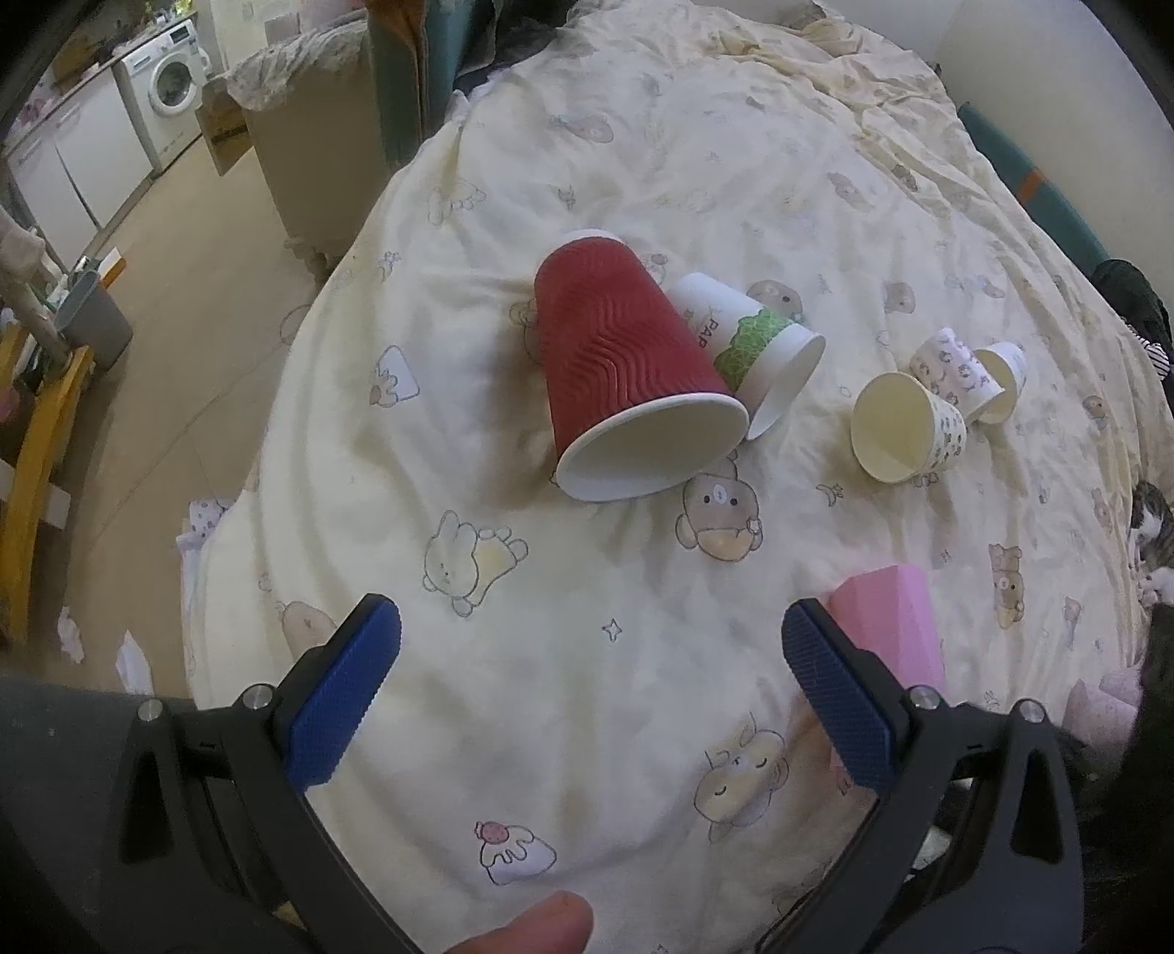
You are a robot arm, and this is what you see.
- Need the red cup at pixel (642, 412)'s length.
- About 12.6 cm
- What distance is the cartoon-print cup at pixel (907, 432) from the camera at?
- About 22.8 cm
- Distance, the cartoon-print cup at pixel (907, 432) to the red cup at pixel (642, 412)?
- About 19.1 cm
